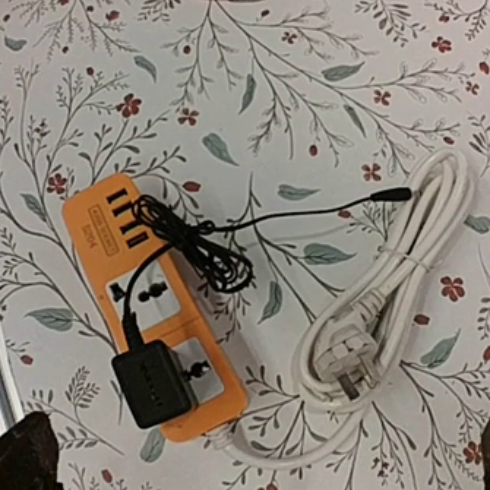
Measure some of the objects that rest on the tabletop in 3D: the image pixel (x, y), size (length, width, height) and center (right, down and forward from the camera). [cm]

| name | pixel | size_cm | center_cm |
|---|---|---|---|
| white coiled power cord | [350, 351] | [22.3, 6.0, 4.6] | [7.2, 3.8, 27.0] |

